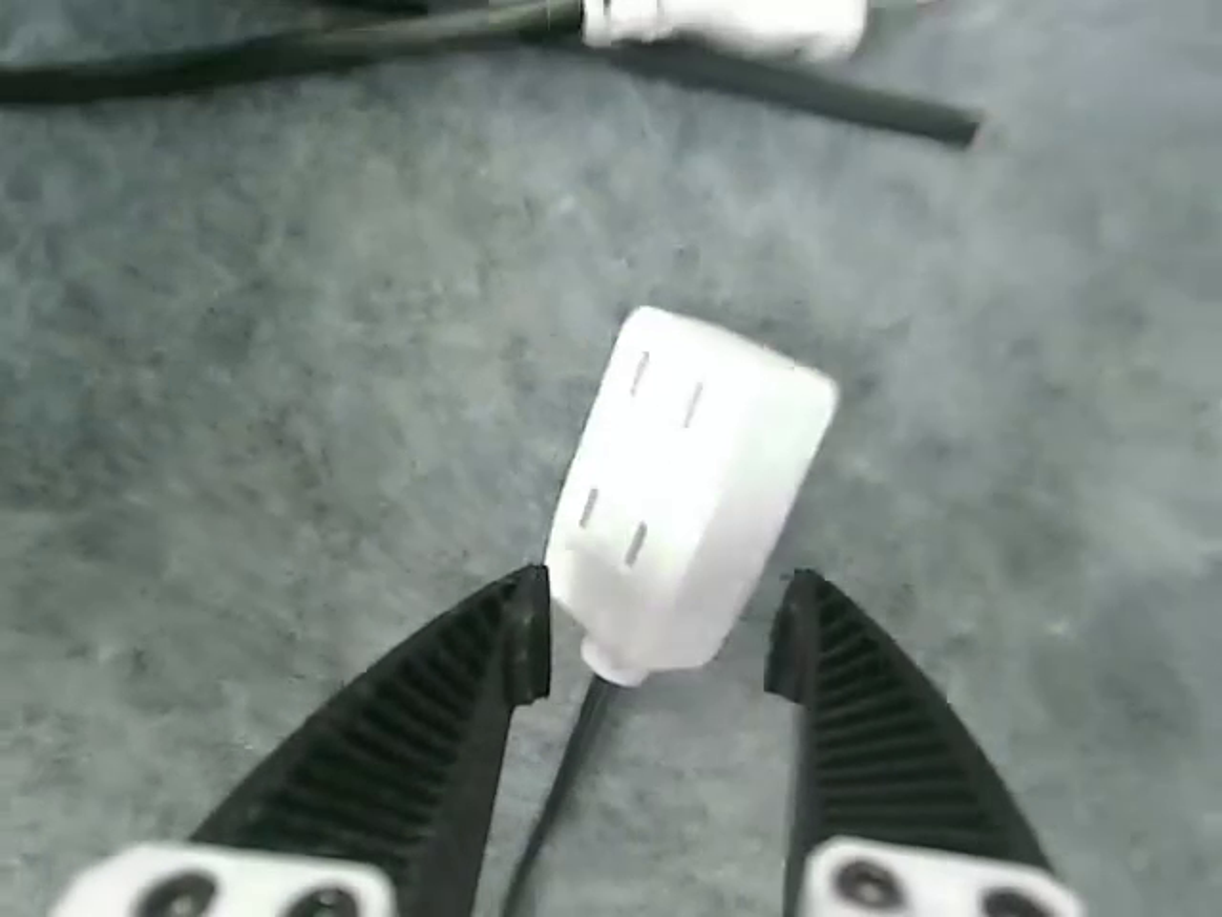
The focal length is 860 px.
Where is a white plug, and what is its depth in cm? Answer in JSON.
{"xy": [812, 29], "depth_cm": 12.8}
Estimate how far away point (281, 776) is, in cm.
8.5
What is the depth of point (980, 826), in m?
0.082
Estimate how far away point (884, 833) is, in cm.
8.1
